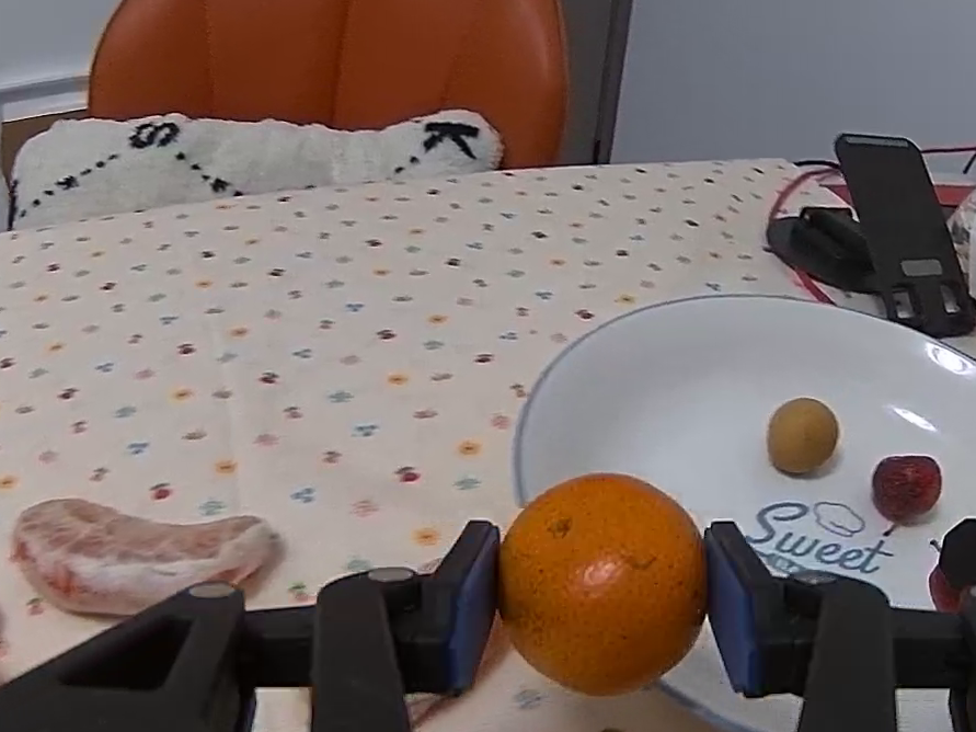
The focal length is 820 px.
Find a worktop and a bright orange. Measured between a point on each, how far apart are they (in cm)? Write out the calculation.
Worktop: at (178, 339), depth ≈ 32.3 cm
Bright orange: at (603, 565), depth ≈ 13.2 cm
Offset across the image ≈ 19.2 cm
Depth offset = 32.3 - 13.2 = 19.1 cm
Total distance = √(offset across the image² + depth offset²) = √(19.2² + 19.1²) = 27.1 cm
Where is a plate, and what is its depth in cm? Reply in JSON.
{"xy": [638, 382], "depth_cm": 29.4}
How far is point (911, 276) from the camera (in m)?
0.405
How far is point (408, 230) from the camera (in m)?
0.430
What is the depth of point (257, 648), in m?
0.093
